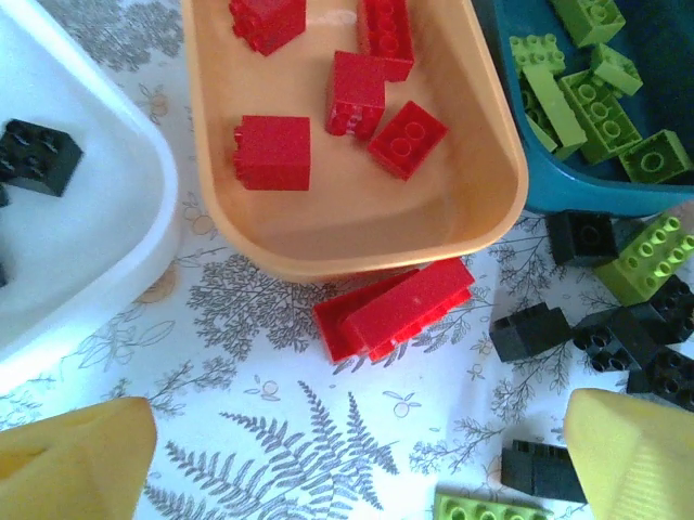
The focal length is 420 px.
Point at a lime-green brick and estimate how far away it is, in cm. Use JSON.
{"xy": [662, 249], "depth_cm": 27.4}
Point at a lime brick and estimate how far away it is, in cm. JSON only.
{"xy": [591, 22], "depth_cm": 32.1}
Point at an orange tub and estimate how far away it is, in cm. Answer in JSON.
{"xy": [362, 221], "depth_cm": 26.3}
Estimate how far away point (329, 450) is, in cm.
22.3
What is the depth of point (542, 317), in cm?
23.2
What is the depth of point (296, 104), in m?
0.281
